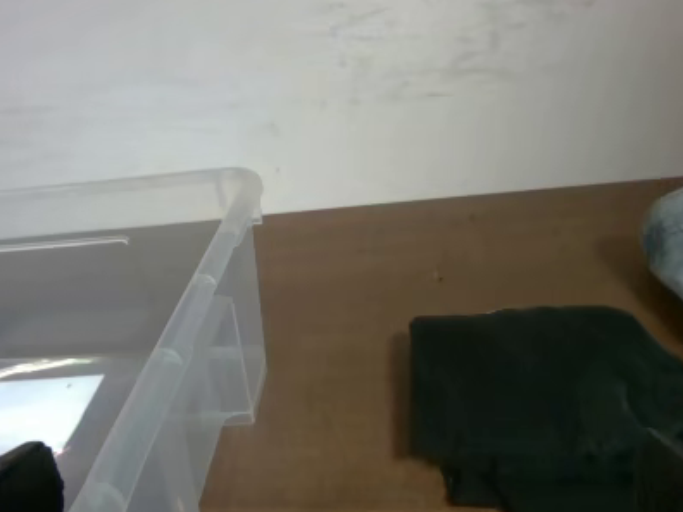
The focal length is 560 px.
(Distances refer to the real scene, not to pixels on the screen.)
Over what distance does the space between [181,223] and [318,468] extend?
0.176 metres

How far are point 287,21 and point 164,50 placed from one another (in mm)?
127

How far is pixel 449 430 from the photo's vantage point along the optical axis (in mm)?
288

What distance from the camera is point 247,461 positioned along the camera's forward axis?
0.316m

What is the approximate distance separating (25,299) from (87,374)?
0.071m

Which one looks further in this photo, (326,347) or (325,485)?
(326,347)

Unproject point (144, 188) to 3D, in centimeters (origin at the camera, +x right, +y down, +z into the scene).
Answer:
(-12.7, -4.3, 35.7)

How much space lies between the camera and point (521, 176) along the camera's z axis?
0.618 m

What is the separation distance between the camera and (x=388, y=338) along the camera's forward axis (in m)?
0.406

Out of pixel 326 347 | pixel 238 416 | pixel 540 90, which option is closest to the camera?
pixel 238 416

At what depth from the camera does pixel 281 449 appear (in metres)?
0.323

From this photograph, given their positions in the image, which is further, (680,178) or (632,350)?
(680,178)

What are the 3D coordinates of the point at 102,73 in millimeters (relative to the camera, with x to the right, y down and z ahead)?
(-245, -187, 567)

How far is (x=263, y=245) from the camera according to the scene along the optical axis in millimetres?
560

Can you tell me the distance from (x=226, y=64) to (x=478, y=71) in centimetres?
25.3

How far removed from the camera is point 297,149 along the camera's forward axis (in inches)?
23.81

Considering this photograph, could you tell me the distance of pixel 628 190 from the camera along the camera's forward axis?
591 mm

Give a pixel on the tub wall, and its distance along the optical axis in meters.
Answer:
(200, 304), 0.218 meters

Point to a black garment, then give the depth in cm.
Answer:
[545, 407], 28.7 cm
